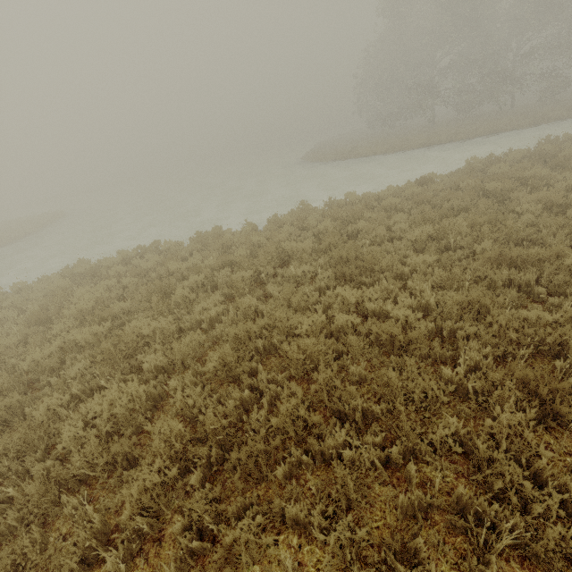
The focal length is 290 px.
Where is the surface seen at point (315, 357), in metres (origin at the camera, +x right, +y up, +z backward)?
(0.44, -1.09, -4.35)

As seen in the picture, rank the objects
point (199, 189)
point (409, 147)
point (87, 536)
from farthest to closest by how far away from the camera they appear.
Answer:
point (199, 189)
point (409, 147)
point (87, 536)

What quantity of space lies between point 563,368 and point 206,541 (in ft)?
15.2

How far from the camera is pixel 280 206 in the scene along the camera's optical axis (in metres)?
16.4

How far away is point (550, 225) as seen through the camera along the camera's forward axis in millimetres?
6523

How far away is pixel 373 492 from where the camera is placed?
2.97 metres

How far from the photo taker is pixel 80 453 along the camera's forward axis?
3.63m

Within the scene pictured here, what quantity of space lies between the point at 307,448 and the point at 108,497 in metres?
2.51

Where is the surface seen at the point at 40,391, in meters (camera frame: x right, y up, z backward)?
(-4.54, -1.96, -5.30)

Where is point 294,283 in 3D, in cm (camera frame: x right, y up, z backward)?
(20, 5, -670)

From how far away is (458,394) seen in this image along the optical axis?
373 cm

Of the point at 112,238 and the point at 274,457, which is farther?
the point at 112,238

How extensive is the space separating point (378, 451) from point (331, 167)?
24.6 m

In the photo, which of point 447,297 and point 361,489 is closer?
point 361,489

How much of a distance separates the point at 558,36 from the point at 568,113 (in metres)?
12.5

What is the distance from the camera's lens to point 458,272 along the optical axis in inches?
207

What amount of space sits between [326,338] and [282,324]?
81 cm

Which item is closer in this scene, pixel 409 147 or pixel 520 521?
pixel 520 521

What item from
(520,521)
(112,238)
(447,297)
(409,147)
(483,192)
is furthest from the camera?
(409,147)

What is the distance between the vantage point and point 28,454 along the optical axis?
156 inches

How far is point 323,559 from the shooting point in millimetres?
2596
